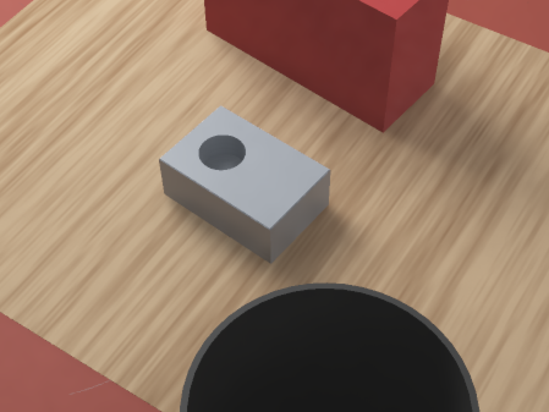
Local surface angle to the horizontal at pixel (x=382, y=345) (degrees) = 89
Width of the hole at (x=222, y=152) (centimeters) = 2
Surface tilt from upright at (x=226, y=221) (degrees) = 0
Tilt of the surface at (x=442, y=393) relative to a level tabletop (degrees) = 89
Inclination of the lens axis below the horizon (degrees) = 52
